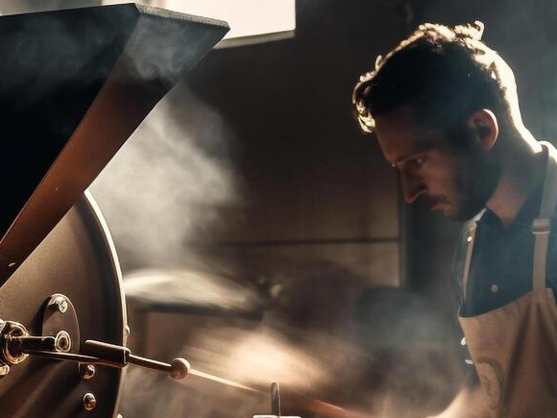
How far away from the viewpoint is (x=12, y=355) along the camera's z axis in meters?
1.76

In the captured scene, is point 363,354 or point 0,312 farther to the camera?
point 363,354

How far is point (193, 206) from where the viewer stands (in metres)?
5.69

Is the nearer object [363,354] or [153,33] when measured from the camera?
[153,33]

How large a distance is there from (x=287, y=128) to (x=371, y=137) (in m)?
0.44

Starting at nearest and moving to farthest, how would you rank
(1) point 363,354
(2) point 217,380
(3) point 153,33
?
1. (3) point 153,33
2. (2) point 217,380
3. (1) point 363,354

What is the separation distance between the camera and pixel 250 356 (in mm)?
5372

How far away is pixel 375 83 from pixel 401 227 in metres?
2.25

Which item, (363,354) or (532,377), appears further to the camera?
(363,354)

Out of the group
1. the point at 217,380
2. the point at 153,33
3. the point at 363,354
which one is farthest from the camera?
the point at 363,354

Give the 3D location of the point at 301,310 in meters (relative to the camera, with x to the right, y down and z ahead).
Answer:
(0.09, 0.41, 5.28)

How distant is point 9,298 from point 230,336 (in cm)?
350

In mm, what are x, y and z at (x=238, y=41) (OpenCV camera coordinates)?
(-174, -714, 5676)

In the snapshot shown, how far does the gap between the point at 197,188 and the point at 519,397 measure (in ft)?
10.6

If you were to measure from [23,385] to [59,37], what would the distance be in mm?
567

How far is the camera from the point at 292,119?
542cm

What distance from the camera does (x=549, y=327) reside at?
266cm

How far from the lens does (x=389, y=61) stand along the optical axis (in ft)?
9.03

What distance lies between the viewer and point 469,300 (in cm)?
286

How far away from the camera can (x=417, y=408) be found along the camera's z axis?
15.2ft

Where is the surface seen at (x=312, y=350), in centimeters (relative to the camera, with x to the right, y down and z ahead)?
(13, 54, 507)

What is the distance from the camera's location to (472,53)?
8.99ft

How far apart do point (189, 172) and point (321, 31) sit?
1032mm
